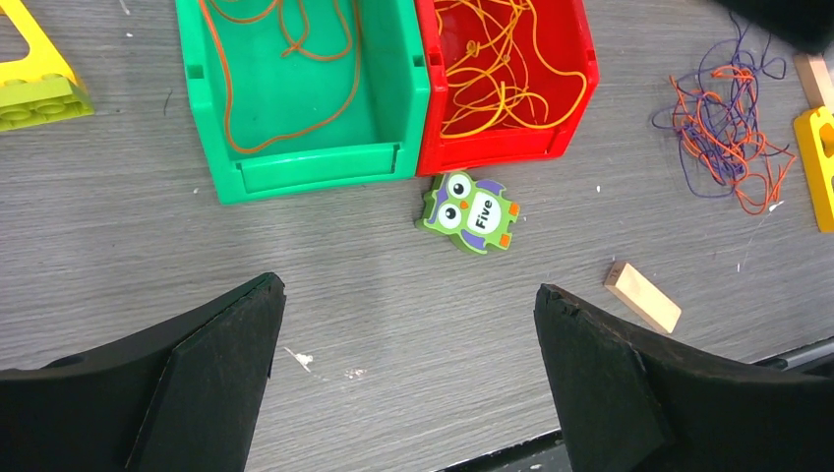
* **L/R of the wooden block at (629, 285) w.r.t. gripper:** Right.
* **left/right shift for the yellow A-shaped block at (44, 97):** 18.7 cm to the left.
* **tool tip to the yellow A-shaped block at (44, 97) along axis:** 11.1 cm.
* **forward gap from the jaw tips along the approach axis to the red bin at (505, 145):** 15.3 cm.
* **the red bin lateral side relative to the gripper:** Right.
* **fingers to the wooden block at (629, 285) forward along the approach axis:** 11.5 cm.
